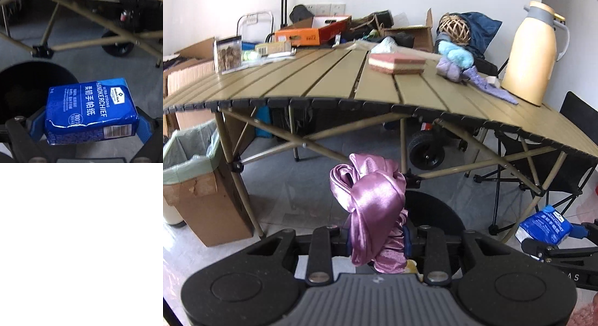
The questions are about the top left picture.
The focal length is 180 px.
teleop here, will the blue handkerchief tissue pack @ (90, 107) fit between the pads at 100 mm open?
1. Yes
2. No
1
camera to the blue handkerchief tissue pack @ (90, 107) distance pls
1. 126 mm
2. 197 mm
1
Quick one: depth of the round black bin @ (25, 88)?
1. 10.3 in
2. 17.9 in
2
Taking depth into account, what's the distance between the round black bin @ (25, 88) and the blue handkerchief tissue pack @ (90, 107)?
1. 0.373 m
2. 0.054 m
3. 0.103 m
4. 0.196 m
1
